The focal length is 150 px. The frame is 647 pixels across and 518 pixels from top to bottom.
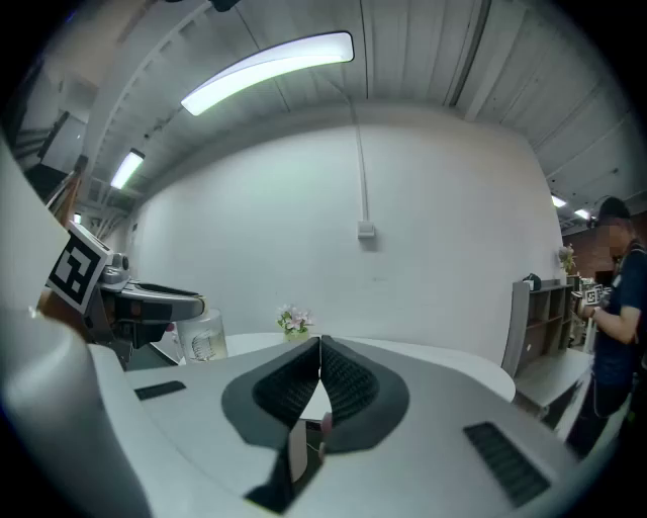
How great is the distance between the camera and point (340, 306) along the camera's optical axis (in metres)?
0.77

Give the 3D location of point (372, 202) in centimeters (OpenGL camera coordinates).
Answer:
(26.6, 31.2, -78.7)

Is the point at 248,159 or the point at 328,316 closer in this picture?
the point at 328,316

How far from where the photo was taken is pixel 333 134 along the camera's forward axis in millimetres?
878

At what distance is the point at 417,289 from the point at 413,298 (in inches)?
1.93

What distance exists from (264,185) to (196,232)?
0.72m

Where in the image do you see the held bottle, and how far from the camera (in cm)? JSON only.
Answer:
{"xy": [204, 337], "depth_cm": 14.4}

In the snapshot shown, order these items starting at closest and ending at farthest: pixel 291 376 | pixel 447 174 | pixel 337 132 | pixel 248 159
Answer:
pixel 291 376, pixel 447 174, pixel 337 132, pixel 248 159

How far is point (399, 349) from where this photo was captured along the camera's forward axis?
580 millimetres

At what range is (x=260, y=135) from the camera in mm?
1013

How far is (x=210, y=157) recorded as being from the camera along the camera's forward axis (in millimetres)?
1126

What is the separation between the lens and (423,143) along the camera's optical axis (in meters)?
0.75

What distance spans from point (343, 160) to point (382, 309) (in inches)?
35.10

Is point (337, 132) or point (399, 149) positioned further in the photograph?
point (337, 132)

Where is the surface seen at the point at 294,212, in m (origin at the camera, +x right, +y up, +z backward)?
(-0.174, 0.277, -0.874)

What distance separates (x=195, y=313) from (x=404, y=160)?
111.5cm

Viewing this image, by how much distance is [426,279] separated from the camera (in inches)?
27.38

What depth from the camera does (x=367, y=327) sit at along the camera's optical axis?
0.73 m
